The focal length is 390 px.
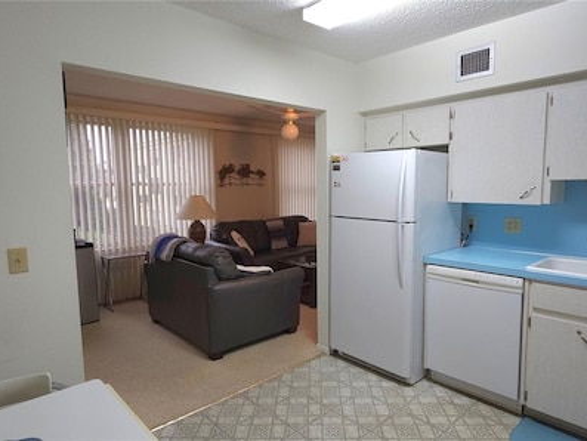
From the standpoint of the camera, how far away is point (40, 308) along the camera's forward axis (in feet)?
6.08

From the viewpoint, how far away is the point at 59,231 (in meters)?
1.88

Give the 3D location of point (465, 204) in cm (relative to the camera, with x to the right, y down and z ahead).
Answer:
(137, -12, 308)

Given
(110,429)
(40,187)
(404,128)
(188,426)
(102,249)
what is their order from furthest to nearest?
(102,249) → (404,128) → (188,426) → (40,187) → (110,429)

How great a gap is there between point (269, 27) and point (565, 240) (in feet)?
7.87

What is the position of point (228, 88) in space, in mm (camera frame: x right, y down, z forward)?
(-403, -826, 2450)

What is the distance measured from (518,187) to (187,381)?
103 inches

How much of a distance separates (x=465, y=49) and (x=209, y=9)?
164 centimetres

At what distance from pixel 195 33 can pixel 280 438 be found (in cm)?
237

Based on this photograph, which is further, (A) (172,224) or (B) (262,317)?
(A) (172,224)

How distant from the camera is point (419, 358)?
276cm

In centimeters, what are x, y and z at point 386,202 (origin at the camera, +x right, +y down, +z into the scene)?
(64, -13, 267)

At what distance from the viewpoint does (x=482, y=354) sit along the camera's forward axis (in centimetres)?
242

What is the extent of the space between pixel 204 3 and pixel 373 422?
261cm

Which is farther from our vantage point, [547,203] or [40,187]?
[547,203]

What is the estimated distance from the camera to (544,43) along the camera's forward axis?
2.24 meters

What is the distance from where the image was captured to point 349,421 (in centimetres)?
235

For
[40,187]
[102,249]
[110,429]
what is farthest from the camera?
[102,249]

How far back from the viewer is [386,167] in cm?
266

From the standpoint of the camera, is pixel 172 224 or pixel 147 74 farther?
pixel 172 224

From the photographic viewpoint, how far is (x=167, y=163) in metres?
5.00

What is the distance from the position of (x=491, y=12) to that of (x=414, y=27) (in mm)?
440

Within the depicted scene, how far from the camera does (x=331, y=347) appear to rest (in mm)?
3212
